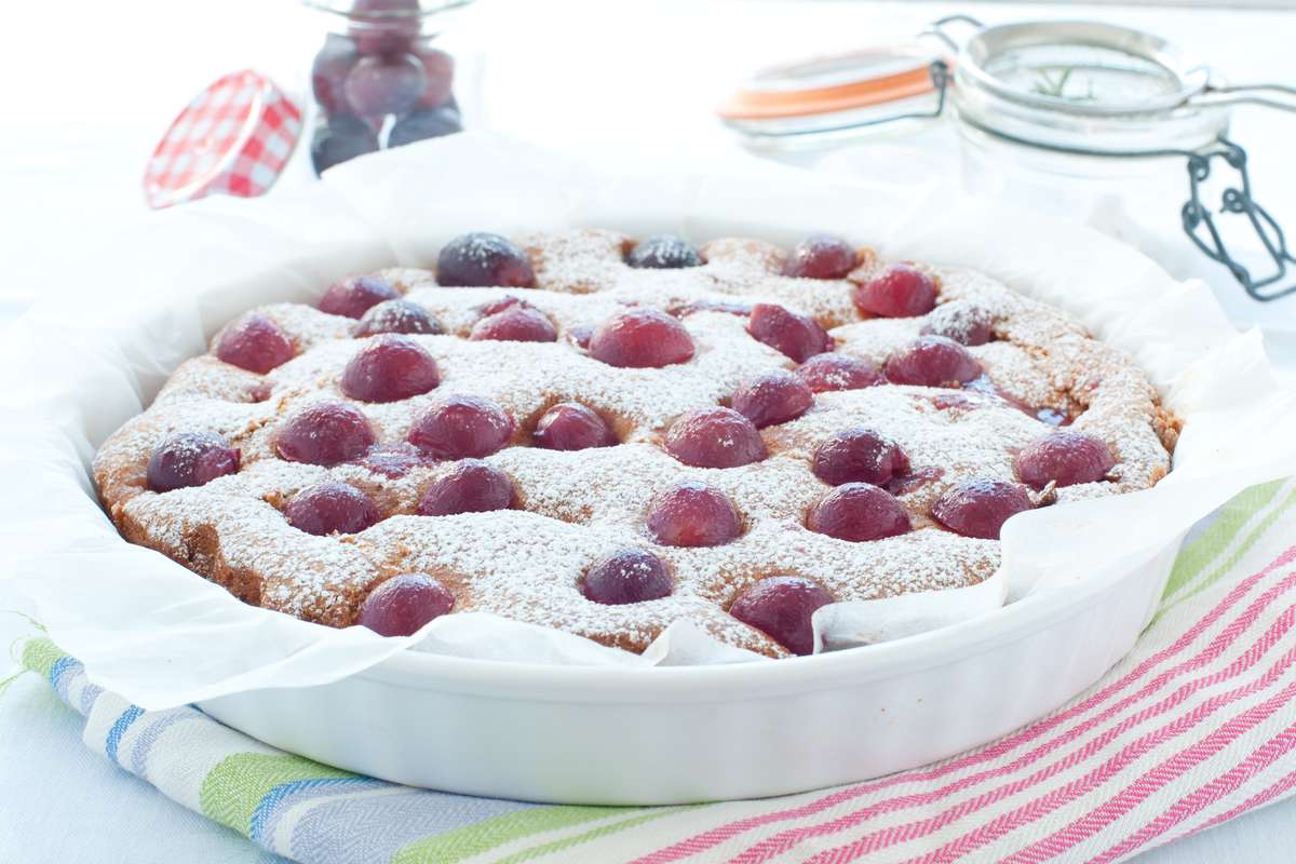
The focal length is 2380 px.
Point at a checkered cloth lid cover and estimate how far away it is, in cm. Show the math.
Position in the image: (225, 143)
Edge pixels: (145, 196), (287, 98)
Span in the image = √((287 − 145)² + (196 − 98)²) = 173 px
Actual span ≈ 6.0 cm
Distance = focal length × actual span / span in the image = 2380 × 6.0 / 173 = 82.5 cm
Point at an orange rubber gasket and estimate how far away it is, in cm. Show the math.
Position in the image: (827, 97)
Edge pixels: (715, 110), (933, 84)
Span in the image = √((933 − 715)² + (110 − 84)²) = 220 px
Actual span ≈ 7.6 cm
Distance = focal length × actual span / span in the image = 2380 × 7.6 / 220 = 82.2 cm
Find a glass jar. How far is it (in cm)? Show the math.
Position in the image: (1087, 127)
Edge pixels: (957, 63), (1246, 239)
Span in the image = √((1246 − 957)² + (239 − 63)²) = 338 px
Actual span ≈ 11.0 cm
Distance = focal length × actual span / span in the image = 2380 × 11.0 / 338 = 77.5 cm
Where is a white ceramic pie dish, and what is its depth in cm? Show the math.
Position in the image: (706, 710)
Edge pixels: (208, 710), (1126, 648)
Span in the image = √((1126 − 208)² + (710 − 648)²) = 920 px
Actual span ≈ 20.7 cm
Distance = focal length × actual span / span in the image = 2380 × 20.7 / 920 = 53.5 cm
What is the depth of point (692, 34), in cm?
101.8
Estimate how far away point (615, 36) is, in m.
1.022
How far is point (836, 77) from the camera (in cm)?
83.8
